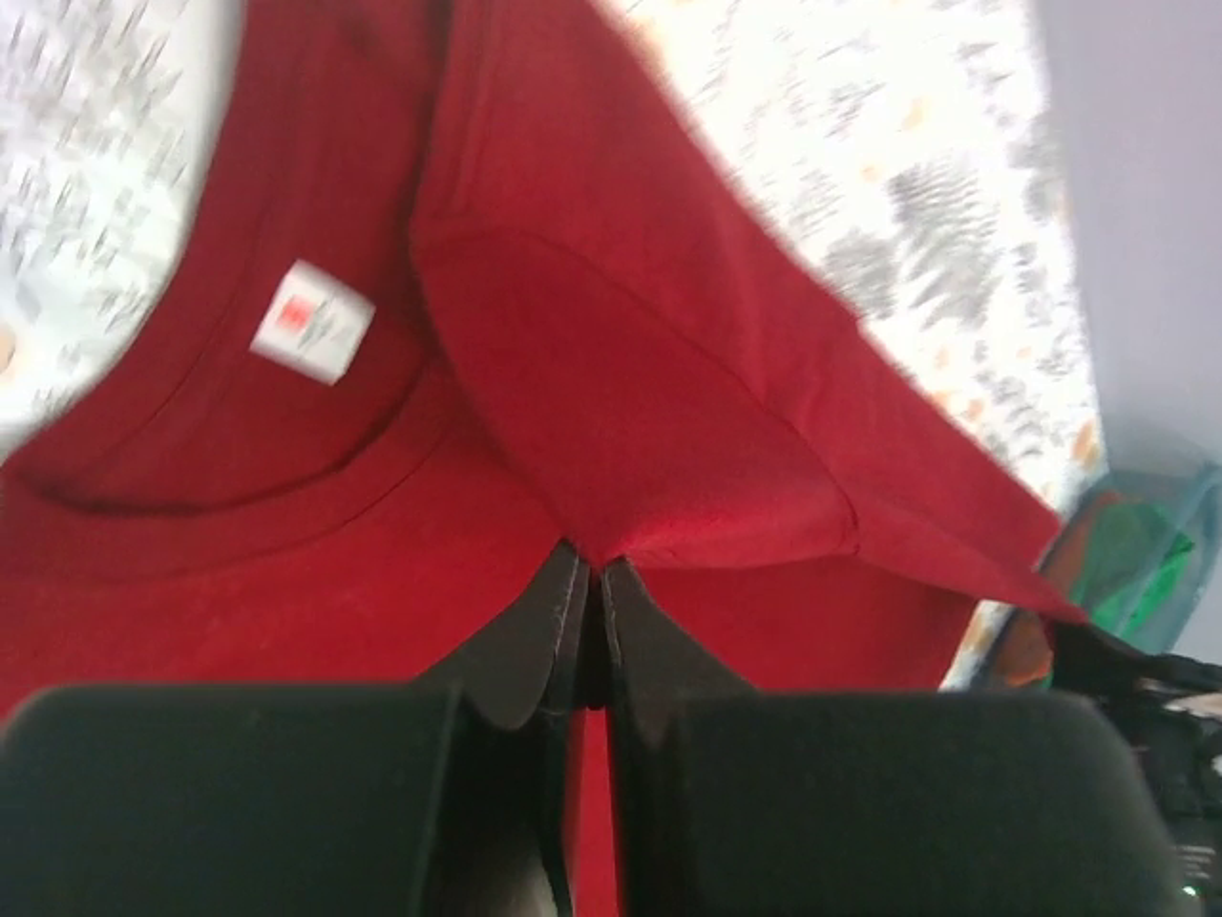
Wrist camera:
Q1. Quick one: depth of the white neck label? I need it in centimetres. Number only.
A1. 22.1

Q2. How wide do my fingers need to spread to hold the white neck label? I need it in centimetres. Number only.
A2. 2.8

Q3. How far do you reckon the white neck label @ (316, 323) is from the red cloth @ (260, 501)? I need it in centimetres. Number only.
A3. 5.6

